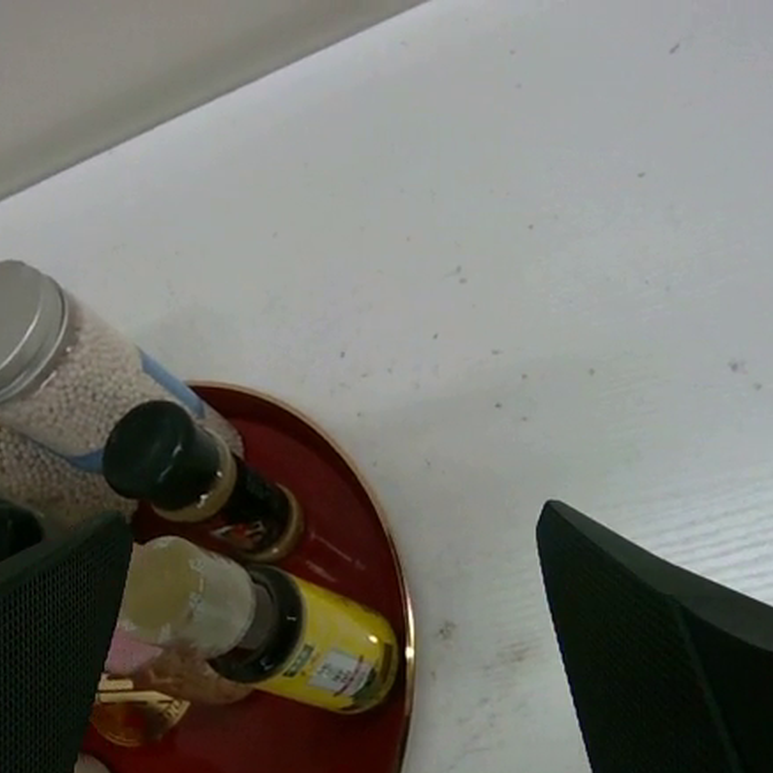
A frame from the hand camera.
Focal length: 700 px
Prompt: Not the length, the width: how wide is the small black-capped bottle at [165, 460]?
Options: 34mm | 58mm
Response: 34mm

Prompt: Which is nearer in depth, the red tray at [267, 770] or the small black-capped bottle at [165, 460]?
Options: the small black-capped bottle | the red tray
Response: the small black-capped bottle

Prompt: Distance between the red tray at [267, 770] and the small black-capped bottle at [165, 460] please
Options: 78mm | 149mm
Response: 149mm

